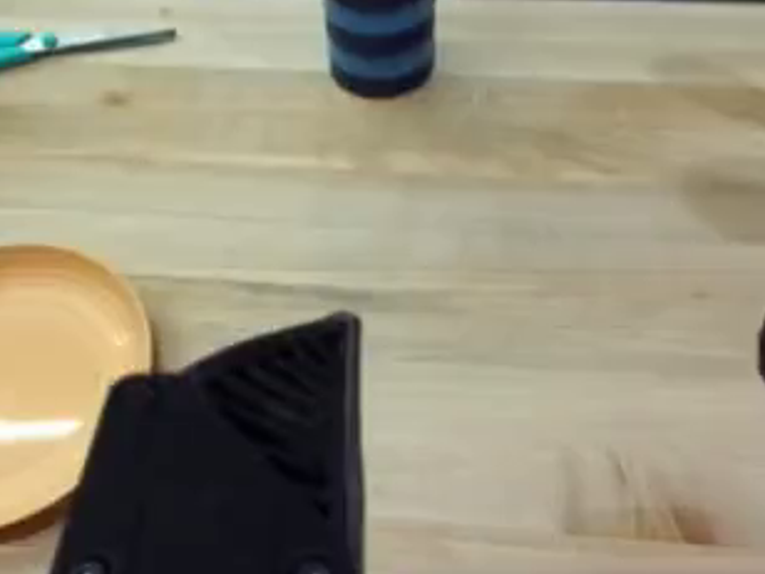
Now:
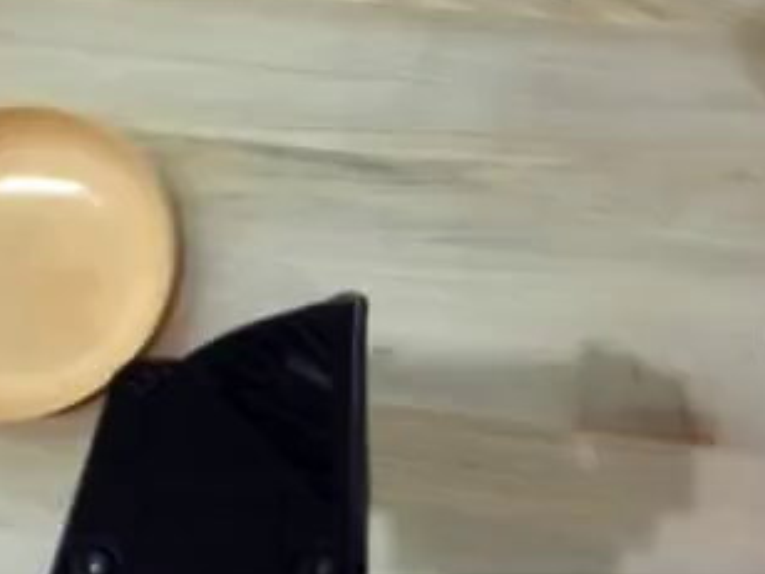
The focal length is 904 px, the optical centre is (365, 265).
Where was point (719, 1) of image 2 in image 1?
[660, 160]
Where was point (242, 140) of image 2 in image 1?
[227, 278]
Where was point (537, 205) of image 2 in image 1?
[511, 325]
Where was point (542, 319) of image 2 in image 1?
[524, 427]
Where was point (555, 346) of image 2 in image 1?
[539, 453]
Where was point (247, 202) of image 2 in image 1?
[229, 330]
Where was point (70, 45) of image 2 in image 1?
[74, 207]
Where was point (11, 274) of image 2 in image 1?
out of view
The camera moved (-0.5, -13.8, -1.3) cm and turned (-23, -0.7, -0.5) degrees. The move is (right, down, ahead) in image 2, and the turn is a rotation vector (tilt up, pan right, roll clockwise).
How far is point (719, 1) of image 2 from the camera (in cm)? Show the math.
Same point in image 1: (660, 160)
Lens distortion: small
With the camera's turn undone = (660, 160) rotated by (23, 0.7, 0.5) degrees = (718, -247)
Parallax in y = -247 - 1 = -248 px
Pixels from centre = -247 - 265 = -512 px
Depth = (focal length * move down - pixels from centre * move ahead) / parallax = (904 * (-13.8) - (-512) * (-1.3)) / (-248) = (-12475.2 - 665.6) / (-248) = -13140.8 / (-248) = 53.0 cm
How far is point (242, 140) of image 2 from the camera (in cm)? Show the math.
Same point in image 1: (227, 278)
Lens distortion: small
With the camera's turn undone = (227, 278) rotated by (23, 0.7, 0.5) degrees = (229, -104)
Parallax in y = -104 - 140 = -244 px
Pixels from centre = -104 - 265 = -369 px
Depth = (focal length * move down - pixels from centre * move ahead) / parallax = (904 * (-13.8) - (-369) * (-1.3)) / (-244) = (-12475.2 - 479.7) / (-244) = -12954.9 / (-244) = 53.1 cm
